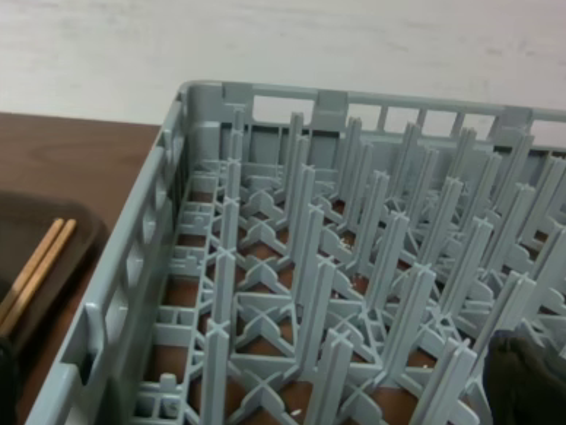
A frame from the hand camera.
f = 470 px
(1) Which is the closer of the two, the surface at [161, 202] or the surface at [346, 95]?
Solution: The surface at [161, 202]
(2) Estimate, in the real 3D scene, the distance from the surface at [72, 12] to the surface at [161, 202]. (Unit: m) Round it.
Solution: 0.34 m
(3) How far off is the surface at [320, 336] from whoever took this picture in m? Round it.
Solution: 0.28 m
